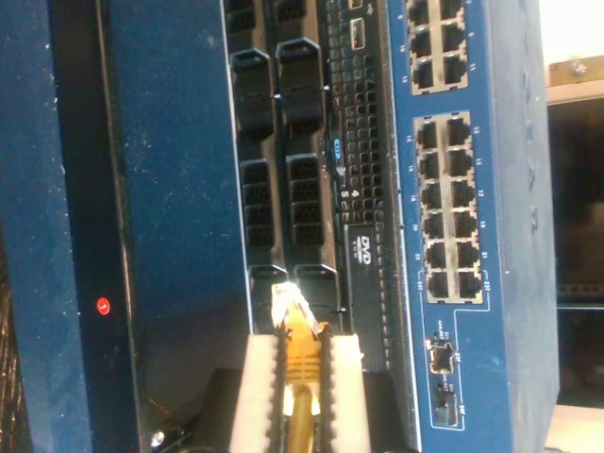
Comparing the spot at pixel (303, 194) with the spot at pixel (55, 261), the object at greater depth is the spot at pixel (55, 261).
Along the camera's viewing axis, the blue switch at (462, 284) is 27.1 centimeters out.
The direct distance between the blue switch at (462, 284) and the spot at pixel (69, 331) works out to 25.3 centimeters.
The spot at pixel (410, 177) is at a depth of 27.7 centimeters.
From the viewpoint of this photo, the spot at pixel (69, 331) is 37.5 centimeters away.
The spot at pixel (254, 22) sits 29.1 centimeters from the camera.
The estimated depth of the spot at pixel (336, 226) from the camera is 28.8 centimeters.
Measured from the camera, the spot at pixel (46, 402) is 35.7 centimeters away.
